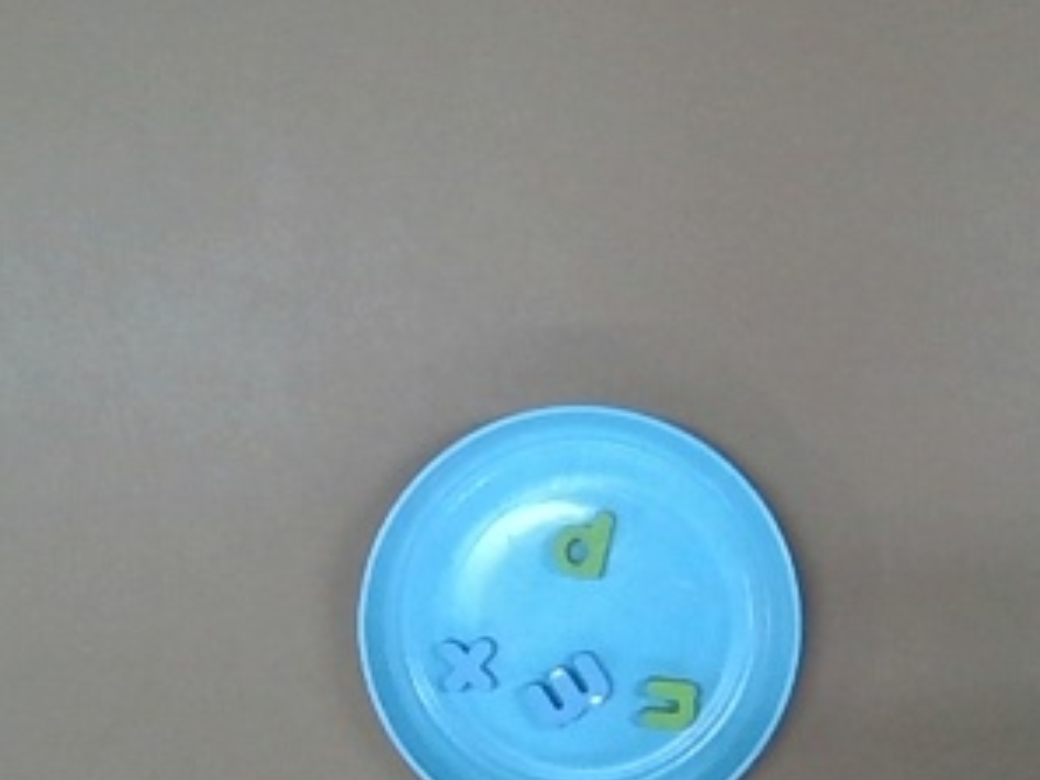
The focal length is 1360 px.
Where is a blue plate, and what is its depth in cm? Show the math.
Location: (583, 610)
Edge pixels: (358, 624), (800, 624)
Span in the image = 800 - 358 = 442 px
Physical span: about 20.0 cm
Depth = focal length * physical span / span in the image = 1360 * 20.0 / 442 = 61.5 cm
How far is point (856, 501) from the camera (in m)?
0.634
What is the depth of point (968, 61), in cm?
62.3
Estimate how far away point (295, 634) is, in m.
0.636
